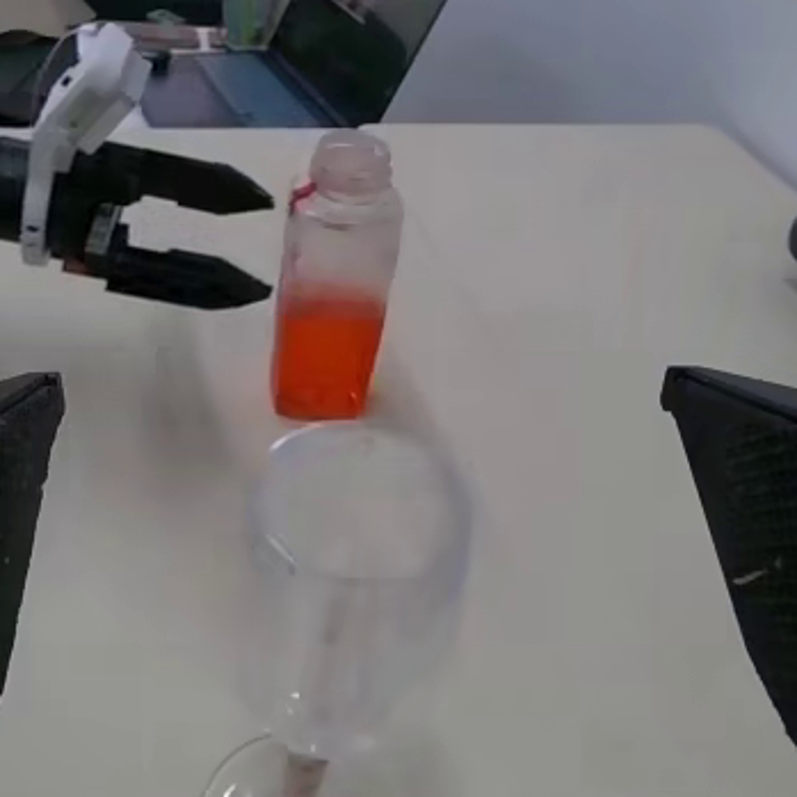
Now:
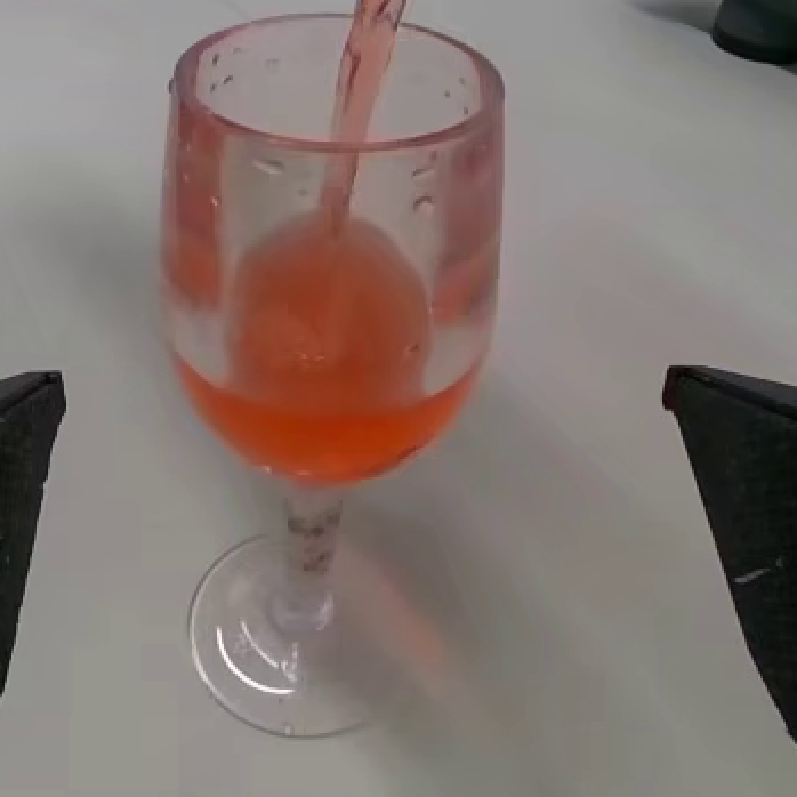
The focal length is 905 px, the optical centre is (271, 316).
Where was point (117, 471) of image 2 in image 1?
[185, 647]
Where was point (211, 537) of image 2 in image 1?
[240, 728]
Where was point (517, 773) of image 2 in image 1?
out of view
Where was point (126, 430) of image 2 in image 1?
[202, 612]
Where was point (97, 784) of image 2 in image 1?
out of view
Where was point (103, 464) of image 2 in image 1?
[176, 638]
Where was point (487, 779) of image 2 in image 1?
out of view
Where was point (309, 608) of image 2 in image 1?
out of view
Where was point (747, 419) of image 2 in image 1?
on the gripper
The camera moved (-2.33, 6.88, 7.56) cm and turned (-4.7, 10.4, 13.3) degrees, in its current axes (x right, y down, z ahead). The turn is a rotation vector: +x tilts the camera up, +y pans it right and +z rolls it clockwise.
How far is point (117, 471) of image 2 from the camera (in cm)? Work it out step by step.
In image 1: (185, 647)
Lens distortion: small
With the camera's turn undone = (185, 647) rotated by (4.7, -10.4, -13.3) degrees = (92, 603)
Shift in y = 603 - 471 = 132 px
Pixels from centre = 603 - 316 = 287 px
Depth = (focal length · move down - pixels from centre · move ahead) / shift = (905 · 6.88 - 287 · 7.56) / 132 = (6226.4 - 2169.72) / 132 = 4056.68 / 132 = 30.7 cm
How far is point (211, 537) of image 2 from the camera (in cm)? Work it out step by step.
In image 1: (240, 728)
Lens distortion: small
With the camera's turn undone = (240, 728) rotated by (4.7, -10.4, -13.3) degrees = (164, 662)
Shift in y = 662 - 537 = 125 px
Pixels from centre = 662 - 316 = 346 px
Depth = (focal length · move down - pixels from centre · move ahead) / shift = (905 · 6.88 - 346 · 7.56) / 125 = (6226.4 - 2615.76) / 125 = 3610.64 / 125 = 28.9 cm
